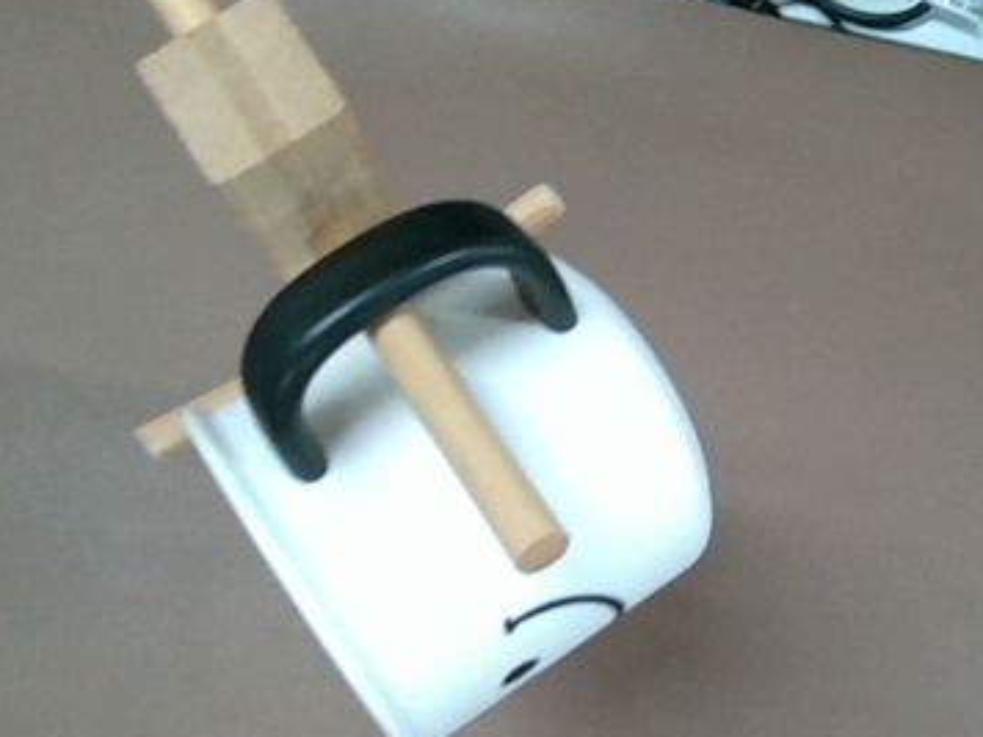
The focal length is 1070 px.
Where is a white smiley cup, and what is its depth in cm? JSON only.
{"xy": [324, 459], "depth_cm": 20.5}
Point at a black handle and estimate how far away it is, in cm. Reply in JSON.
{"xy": [429, 244], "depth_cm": 18.4}
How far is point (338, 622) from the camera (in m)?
0.20
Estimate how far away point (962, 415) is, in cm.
51.7
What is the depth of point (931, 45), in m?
0.55
